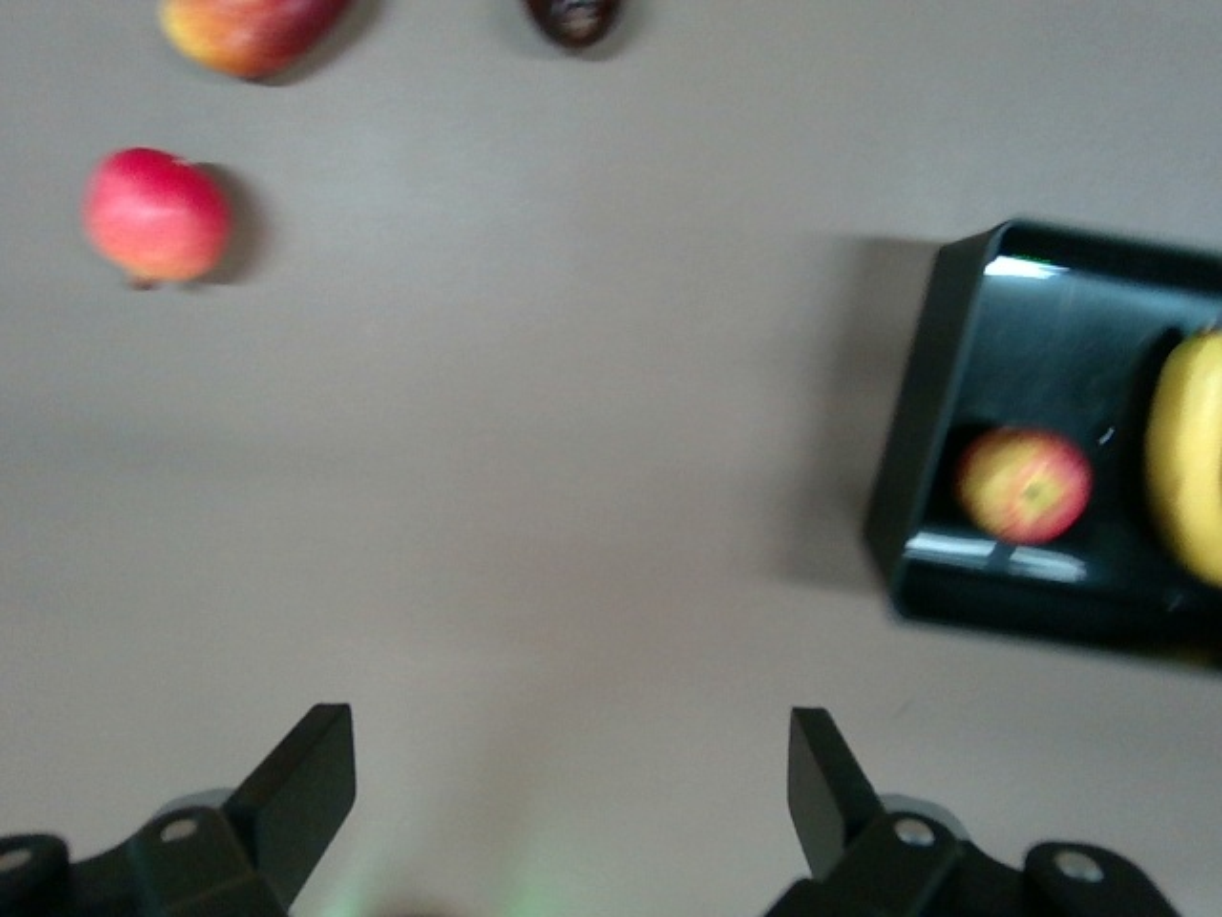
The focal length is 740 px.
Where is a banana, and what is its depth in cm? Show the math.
Pixel: (1186, 409)
Edge pixels: (1182, 342), (1182, 564)
Span in the image = 564 - 342 = 222 px
Actual span: about 15.3 cm
Depth = focal length * actual span / span in the image = 740 * 15.3 / 222 = 51.0 cm
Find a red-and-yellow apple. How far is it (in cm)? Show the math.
Pixel: (155, 211)
Edge pixels: (112, 259), (201, 170)
Span in the image = sqrt((201 - 112)^2 + (259 - 170)^2) = 126 px
Actual span: about 7.7 cm
Depth = focal length * actual span / span in the image = 740 * 7.7 / 126 = 45.2 cm
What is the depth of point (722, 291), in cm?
50.4
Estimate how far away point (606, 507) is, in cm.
55.0
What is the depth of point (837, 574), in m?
0.557
